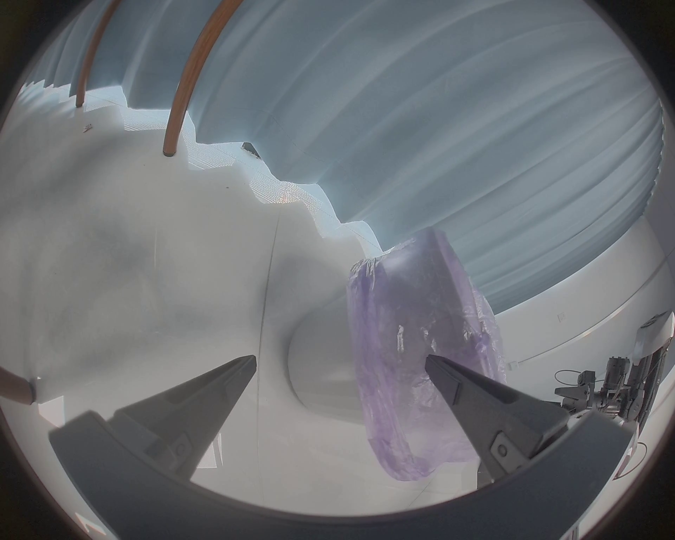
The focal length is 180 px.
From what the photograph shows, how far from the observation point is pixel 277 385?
232mm

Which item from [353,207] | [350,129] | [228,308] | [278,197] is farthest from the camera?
[353,207]

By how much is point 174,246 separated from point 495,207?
0.818m

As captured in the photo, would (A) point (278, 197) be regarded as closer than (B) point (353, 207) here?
Yes

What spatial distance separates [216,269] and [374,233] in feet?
1.658

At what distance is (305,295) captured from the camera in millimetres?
330

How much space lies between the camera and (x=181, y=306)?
17.9cm

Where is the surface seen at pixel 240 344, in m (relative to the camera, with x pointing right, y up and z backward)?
(-0.128, -0.097, -0.215)

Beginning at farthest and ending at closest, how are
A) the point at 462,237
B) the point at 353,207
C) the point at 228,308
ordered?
the point at 462,237 → the point at 353,207 → the point at 228,308

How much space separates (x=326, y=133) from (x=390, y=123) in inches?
5.88

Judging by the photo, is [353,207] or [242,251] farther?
[353,207]

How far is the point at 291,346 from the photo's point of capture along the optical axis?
0.256 meters

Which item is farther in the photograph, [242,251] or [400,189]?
[400,189]

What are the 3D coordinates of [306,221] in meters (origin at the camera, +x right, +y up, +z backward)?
(-0.076, 0.121, -0.435)

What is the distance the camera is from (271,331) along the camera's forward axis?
253 mm

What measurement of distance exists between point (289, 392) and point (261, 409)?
0.165 feet

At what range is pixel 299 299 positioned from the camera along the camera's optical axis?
0.317 meters

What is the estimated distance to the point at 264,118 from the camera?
11.43 inches

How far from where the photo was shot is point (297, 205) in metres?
0.437

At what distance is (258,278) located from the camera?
0.911 feet

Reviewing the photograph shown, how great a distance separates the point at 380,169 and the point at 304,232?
0.246 m

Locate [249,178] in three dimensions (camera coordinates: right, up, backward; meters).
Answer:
(-0.198, 0.210, -0.359)

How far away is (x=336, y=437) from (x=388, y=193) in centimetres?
54.7
